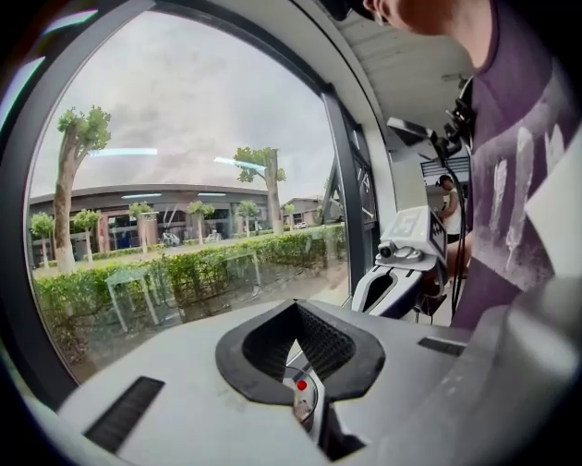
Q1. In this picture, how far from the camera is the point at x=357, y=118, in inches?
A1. Approximately 56.5in.

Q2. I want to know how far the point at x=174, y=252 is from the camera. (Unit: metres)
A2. Estimated at 0.445m.

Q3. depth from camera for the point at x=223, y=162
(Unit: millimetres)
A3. About 570mm.

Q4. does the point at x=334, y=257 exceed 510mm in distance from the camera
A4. yes

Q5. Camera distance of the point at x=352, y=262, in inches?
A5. Roughly 41.7in.

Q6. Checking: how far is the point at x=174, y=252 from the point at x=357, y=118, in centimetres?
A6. About 229.7cm.

